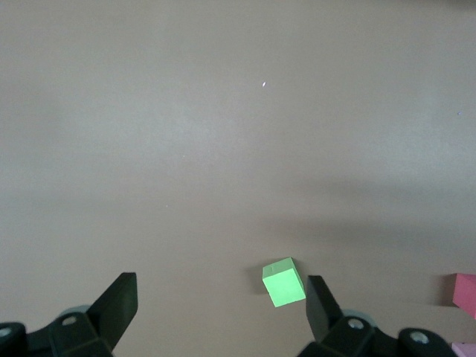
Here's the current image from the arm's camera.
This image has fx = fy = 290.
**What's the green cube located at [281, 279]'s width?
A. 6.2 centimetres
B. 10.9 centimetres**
A

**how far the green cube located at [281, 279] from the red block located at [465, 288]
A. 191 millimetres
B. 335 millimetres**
B

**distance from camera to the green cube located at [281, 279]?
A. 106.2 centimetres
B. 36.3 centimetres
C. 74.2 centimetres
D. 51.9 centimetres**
D

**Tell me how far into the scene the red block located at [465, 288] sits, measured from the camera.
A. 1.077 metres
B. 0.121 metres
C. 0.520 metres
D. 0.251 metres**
C

